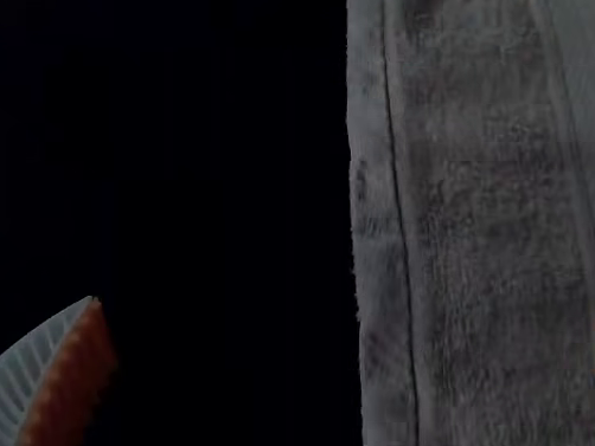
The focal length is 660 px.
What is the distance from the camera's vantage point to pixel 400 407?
165 mm

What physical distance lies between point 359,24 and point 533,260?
95 millimetres

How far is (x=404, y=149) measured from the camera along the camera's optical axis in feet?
0.620

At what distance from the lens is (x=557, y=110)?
0.186 m

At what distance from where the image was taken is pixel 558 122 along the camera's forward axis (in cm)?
18.5

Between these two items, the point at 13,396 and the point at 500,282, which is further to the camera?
the point at 500,282

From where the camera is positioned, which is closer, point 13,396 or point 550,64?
point 13,396

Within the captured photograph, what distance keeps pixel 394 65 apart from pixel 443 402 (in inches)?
4.07

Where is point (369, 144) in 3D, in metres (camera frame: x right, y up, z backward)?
(0.021, 0.023, -0.191)

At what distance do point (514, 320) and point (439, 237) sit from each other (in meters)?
0.032

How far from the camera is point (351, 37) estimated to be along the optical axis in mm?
205

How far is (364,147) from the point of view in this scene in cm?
19.1

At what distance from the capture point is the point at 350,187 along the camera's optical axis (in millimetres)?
188

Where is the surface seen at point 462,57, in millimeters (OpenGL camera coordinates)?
(51, 52, -196)

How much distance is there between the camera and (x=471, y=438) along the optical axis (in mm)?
160

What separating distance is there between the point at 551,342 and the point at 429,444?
4.3 centimetres

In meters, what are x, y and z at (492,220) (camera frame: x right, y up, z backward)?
(0.055, 0.001, -0.178)

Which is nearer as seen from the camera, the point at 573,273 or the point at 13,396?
the point at 13,396

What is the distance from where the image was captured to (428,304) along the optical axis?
17.3 cm

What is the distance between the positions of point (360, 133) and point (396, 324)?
5.8cm

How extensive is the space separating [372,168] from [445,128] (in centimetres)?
2.5
